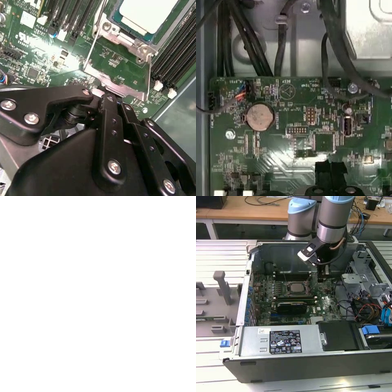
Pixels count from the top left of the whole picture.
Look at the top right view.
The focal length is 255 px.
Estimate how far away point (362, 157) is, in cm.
19.9
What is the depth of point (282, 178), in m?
0.198
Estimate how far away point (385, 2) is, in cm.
11.5
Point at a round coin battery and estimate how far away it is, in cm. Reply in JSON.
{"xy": [260, 117], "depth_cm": 19.1}
